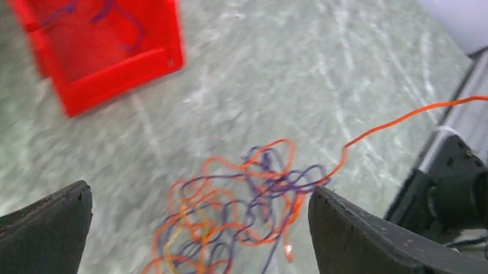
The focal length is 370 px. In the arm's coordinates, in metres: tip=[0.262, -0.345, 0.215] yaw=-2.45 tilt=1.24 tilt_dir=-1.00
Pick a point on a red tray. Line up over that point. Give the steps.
Red tray: pixel (101, 55)
Going straight down, the gripper lands at: (132, 234)
Offset right in the picture ≈ -0.046 m
Offset up in the picture ≈ 0.167 m
Picture right, in the arm's axes = (cos(yaw), sin(yaw)) = (cos(-2.45), sin(-2.45)) = (-0.770, -0.638)
Picture up, in the arm's axes = (-sin(yaw), cos(yaw)) = (0.638, -0.770)
Move = offset right · picture right + offset up · picture up = -0.046 · (-0.770, -0.638) + 0.167 · (0.638, -0.770) = (0.142, -0.099) m
New position = tip + move = (0.262, -0.345) + (0.142, -0.099) = (0.404, -0.444) m
Length of the move = √(0.142² + (-0.099)²) = 0.173 m
Lined up to begin with (within 0.02 m)? 0.173 ≥ 0.02, so no
